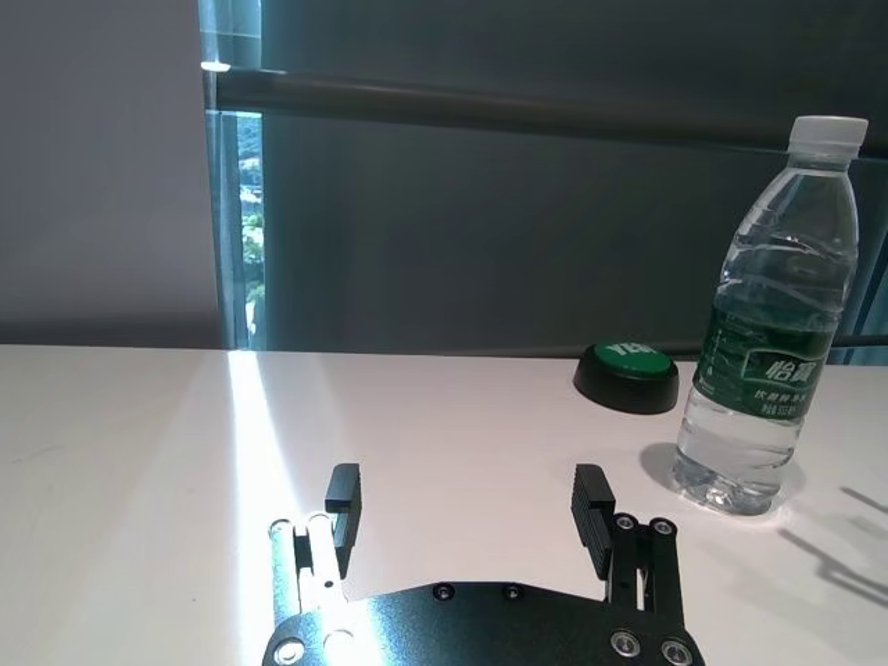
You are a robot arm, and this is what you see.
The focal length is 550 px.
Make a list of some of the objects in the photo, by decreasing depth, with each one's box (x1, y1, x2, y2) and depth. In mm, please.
green and black button: [573, 343, 678, 415]; 441 mm
clear plastic water bottle: [673, 117, 867, 515]; 275 mm

